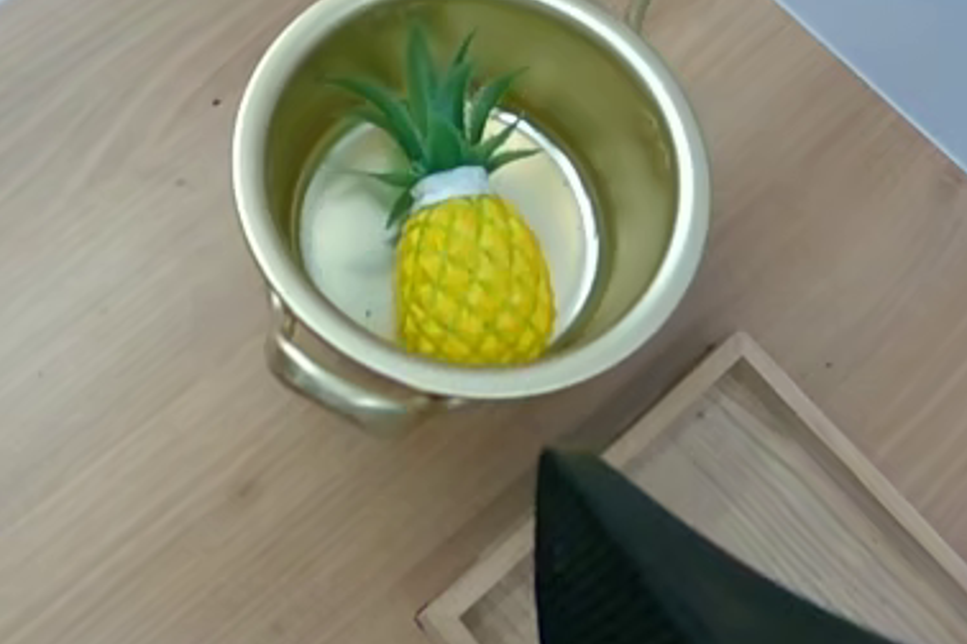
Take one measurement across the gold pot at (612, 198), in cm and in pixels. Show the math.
Actual size ≈ 16.7 cm
Edge pixels: (244, 231), (691, 111)
Size in pixels = √((691 − 244)² + (231 − 111)²) = 463 px
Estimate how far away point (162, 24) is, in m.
0.443
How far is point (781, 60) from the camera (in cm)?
45.9
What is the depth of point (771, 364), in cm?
37.6
